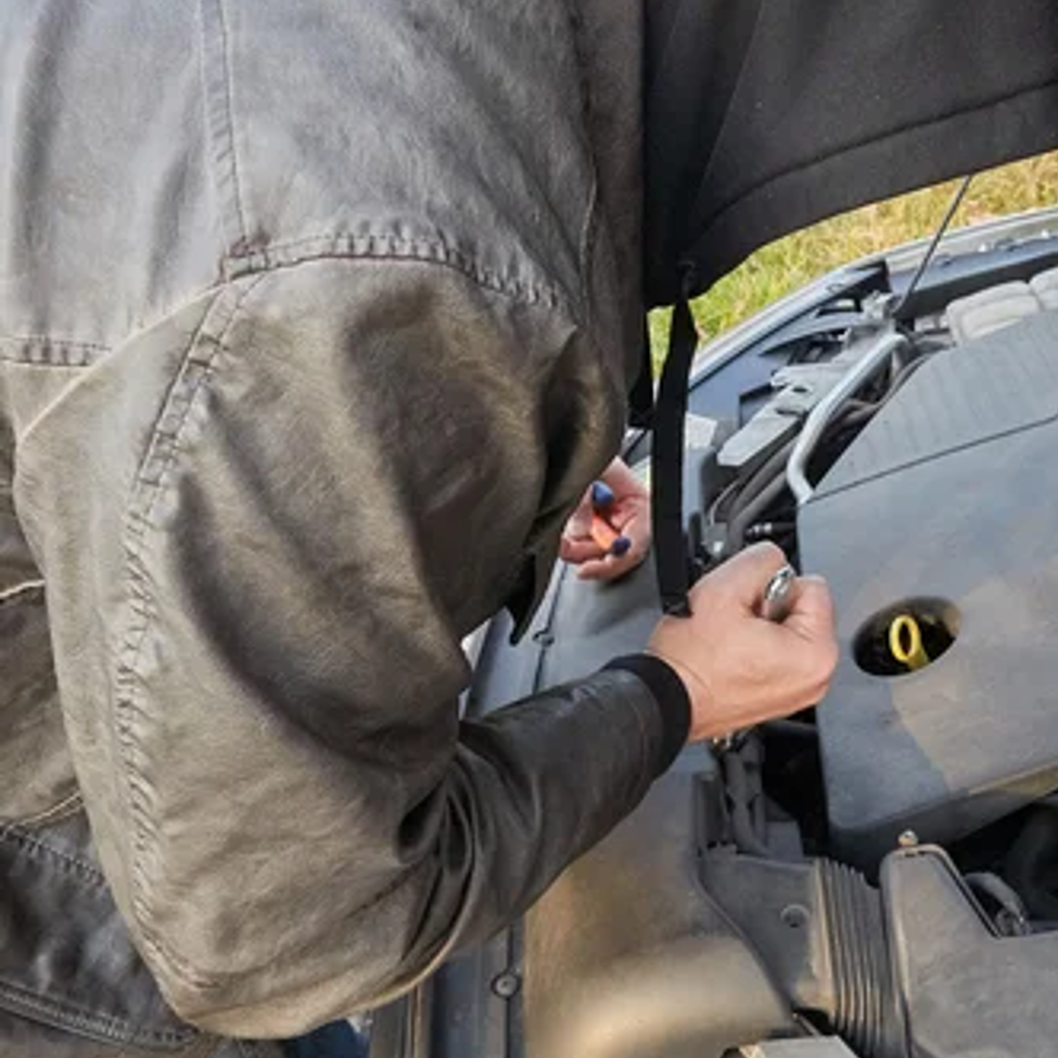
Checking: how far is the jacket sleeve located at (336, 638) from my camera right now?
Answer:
91.5 cm.
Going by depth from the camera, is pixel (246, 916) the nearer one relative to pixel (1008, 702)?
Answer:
Yes.
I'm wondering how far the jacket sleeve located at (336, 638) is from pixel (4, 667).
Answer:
21.3 cm.
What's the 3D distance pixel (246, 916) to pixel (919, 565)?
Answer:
66.5 cm.
